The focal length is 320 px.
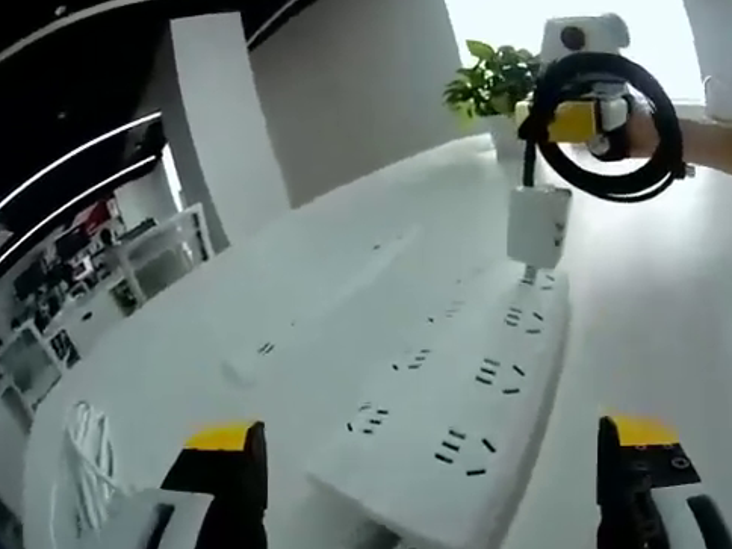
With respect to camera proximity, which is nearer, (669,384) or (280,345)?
(669,384)

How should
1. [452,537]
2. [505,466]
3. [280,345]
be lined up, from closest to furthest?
[452,537] → [505,466] → [280,345]

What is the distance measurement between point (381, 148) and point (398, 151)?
16.0 cm

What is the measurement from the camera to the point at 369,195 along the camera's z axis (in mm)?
770

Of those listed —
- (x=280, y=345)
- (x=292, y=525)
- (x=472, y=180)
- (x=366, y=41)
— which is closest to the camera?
(x=292, y=525)

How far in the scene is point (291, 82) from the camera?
106.04 inches

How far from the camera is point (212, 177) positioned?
2.13 metres

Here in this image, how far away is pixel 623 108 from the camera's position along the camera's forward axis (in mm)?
147

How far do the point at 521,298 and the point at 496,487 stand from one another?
0.12 meters

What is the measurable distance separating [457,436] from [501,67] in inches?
34.93

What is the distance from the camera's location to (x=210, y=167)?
6.938 feet

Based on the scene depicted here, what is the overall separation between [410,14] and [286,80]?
142.3 centimetres

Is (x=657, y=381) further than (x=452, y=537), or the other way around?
(x=657, y=381)

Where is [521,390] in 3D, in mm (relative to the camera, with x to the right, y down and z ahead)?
(70, 55, 129)

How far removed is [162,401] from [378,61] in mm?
2638

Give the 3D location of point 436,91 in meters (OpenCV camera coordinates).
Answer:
(0.465, -1.355, 2.048)

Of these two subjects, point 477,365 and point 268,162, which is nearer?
point 477,365

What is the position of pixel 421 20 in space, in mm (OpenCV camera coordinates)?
(307, -1891, 1806)

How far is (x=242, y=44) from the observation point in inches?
82.66

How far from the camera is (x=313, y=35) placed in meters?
2.31

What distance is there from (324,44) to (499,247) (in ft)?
9.47

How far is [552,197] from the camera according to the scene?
0.513ft

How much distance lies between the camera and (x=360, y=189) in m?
0.89
